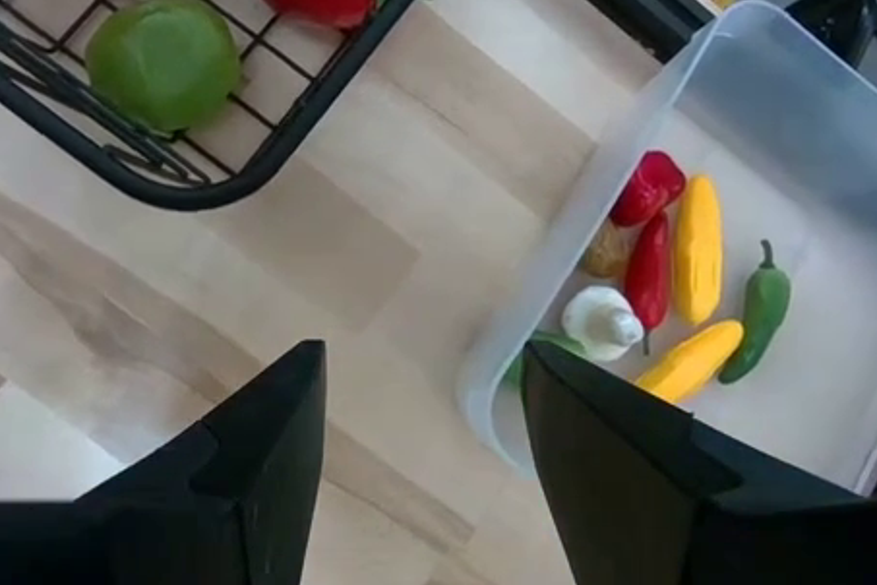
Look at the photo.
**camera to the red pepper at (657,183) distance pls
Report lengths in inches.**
The red pepper at (657,183) sits about 10.0 in away.

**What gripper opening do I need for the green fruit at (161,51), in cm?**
Close to 5.0 cm.

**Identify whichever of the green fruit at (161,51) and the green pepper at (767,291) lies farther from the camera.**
It's the green pepper.

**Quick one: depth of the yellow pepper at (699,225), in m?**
0.264 m or so.

